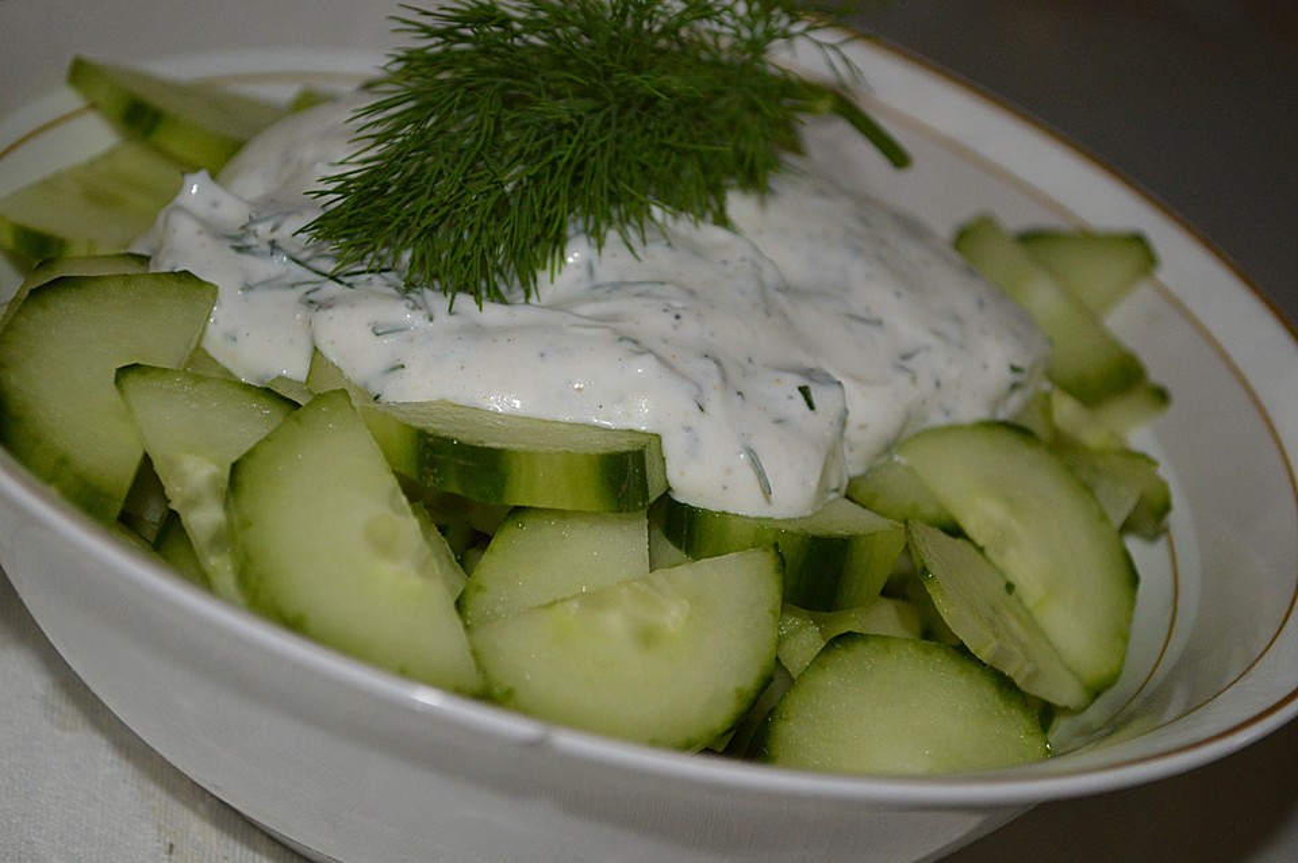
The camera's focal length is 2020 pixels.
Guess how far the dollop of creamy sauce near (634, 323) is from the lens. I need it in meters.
About 0.254 m from the camera.
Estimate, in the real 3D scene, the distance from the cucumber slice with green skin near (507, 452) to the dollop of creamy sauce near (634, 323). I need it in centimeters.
Around 3.5 cm, point to point.
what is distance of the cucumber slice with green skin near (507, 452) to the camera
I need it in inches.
The camera is 8.9 in from the cucumber slice with green skin near (507, 452).
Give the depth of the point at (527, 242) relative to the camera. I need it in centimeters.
Depth: 26.2 cm.
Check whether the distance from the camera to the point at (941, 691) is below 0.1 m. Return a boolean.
False
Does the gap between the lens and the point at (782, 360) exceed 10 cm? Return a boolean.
True
